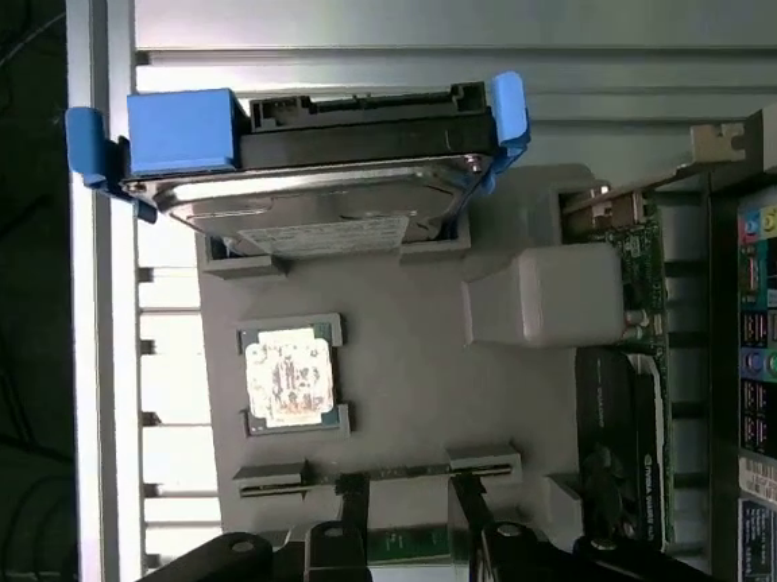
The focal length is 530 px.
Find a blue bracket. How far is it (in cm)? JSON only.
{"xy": [96, 158], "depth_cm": 12.7}
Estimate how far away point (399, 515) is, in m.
0.285
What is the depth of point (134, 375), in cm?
29.1
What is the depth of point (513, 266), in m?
0.156
